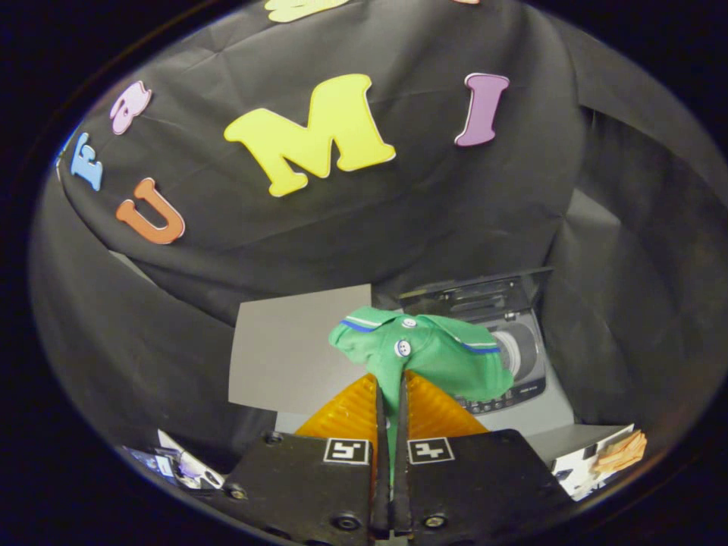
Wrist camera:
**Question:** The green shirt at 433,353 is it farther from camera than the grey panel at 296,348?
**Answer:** no

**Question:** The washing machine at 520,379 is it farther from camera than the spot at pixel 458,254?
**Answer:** no

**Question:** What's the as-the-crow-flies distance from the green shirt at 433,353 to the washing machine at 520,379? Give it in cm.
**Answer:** Best guess: 58.1 cm.

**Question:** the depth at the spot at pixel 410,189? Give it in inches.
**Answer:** 27.4 in, roughly.

